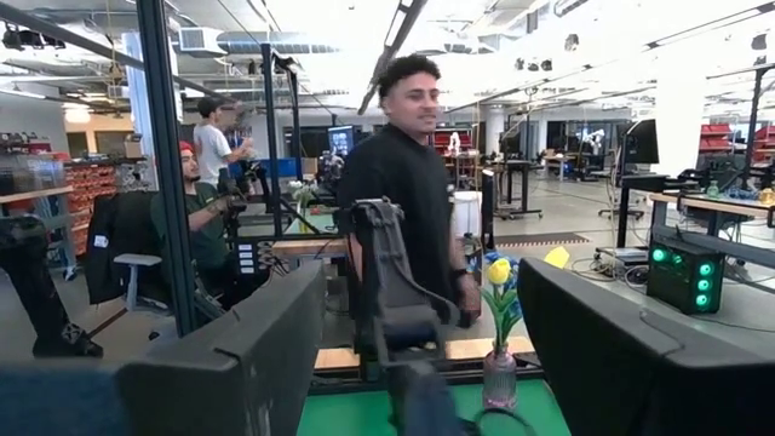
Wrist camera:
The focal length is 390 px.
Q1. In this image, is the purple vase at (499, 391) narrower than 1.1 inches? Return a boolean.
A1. False

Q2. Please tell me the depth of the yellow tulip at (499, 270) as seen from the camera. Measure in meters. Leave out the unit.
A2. 0.65

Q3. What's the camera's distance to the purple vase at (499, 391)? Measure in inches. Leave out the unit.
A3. 29

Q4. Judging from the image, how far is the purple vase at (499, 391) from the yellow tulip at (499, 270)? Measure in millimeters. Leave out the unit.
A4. 264

